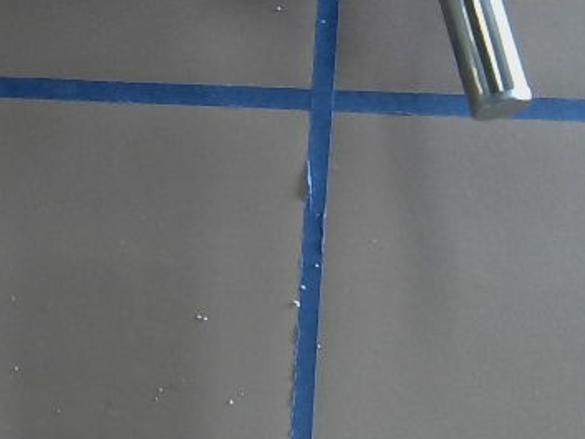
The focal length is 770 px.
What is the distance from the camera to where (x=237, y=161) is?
358mm

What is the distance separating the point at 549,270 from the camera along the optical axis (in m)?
0.358

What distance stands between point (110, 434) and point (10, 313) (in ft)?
0.245

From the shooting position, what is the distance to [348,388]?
14.02 inches

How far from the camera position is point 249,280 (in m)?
0.357

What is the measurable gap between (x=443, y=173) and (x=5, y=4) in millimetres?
220

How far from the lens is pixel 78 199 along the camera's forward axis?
35.7 cm

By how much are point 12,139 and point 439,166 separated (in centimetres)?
20.1

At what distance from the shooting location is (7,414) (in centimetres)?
35.5

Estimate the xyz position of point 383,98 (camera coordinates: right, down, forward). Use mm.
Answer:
(42, -56, 359)

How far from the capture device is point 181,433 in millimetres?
355

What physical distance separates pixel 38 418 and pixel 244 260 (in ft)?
0.407

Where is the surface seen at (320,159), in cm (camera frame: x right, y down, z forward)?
(1.3, -2.8, 35.8)

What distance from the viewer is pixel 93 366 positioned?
14.00 inches

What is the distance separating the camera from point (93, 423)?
0.355 meters

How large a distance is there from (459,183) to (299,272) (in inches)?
3.31

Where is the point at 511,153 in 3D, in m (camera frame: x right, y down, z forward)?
(0.099, -0.030, 0.359)

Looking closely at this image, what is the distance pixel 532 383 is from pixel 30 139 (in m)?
0.260
